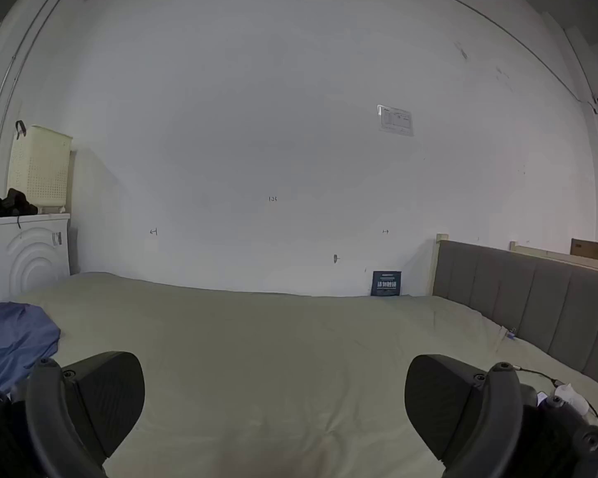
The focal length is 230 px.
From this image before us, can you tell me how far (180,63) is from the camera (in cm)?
102.1

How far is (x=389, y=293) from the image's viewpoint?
1.24m

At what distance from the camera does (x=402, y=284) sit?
1243 mm

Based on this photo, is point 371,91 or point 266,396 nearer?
point 266,396

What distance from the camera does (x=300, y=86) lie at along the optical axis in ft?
3.62

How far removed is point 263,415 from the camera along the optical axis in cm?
35.5

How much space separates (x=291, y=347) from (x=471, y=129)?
5.560 ft

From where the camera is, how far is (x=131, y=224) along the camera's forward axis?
3.555 ft

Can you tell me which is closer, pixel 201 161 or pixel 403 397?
pixel 403 397

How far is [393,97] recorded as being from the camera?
114.9cm

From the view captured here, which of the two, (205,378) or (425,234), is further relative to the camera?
(425,234)

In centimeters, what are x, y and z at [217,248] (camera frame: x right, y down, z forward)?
(-41.0, 4.8, 113.8)

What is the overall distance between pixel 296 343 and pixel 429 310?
64.2 centimetres

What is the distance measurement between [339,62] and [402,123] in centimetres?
50.8

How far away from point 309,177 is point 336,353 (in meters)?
0.83

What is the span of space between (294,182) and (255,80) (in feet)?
2.05

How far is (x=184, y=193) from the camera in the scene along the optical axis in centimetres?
110.1

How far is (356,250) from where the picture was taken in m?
1.20

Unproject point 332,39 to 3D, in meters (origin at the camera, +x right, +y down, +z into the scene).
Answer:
(0.236, -1.208, 1.082)

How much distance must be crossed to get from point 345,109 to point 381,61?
0.46 meters

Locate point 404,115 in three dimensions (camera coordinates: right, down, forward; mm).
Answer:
(627, -708, 1165)
